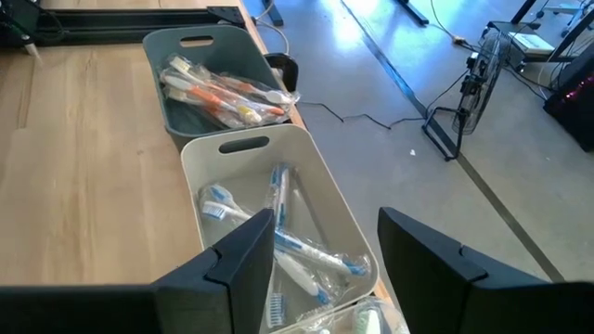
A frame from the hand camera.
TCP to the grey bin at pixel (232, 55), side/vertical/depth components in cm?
11.7 to the left, 5.5 up, 38.4 forward
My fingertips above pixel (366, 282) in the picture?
yes
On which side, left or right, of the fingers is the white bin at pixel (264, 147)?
left
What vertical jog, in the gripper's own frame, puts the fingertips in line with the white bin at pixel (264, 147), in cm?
4.5 down
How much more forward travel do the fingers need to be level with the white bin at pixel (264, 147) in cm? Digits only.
23.7
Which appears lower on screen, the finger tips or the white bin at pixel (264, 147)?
the finger tips
